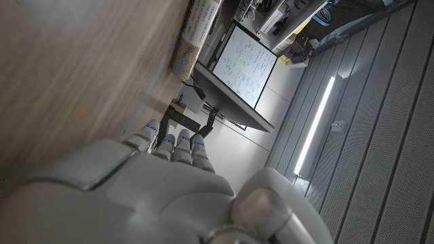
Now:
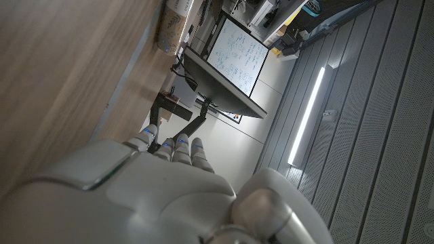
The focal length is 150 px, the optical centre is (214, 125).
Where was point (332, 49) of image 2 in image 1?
[343, 58]
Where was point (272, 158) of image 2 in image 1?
[278, 167]
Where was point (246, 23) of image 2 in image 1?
[255, 31]
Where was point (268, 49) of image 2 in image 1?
[277, 57]
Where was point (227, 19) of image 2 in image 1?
[236, 27]
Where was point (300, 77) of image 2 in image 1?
[308, 86]
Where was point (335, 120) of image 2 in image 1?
[344, 131]
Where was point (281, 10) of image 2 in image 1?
[291, 19]
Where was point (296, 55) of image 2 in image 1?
[305, 64]
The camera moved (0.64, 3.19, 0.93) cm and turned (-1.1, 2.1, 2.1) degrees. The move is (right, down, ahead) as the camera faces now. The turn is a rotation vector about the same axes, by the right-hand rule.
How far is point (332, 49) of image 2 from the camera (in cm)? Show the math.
In image 1: (343, 58)
Lens distortion: small, but non-square pixels can throw off triangulation
Depth by eye ≈ 201.8 cm
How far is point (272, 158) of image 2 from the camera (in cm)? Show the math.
In image 1: (278, 167)
Lens distortion: small
With the camera's turn undone = (278, 167) rotated by (1.1, -2.1, -2.1) degrees = (273, 161)
Disparity in y = 161 - 158 = 3 px, too small to triangulate
Depth by eye ≈ 215.9 cm
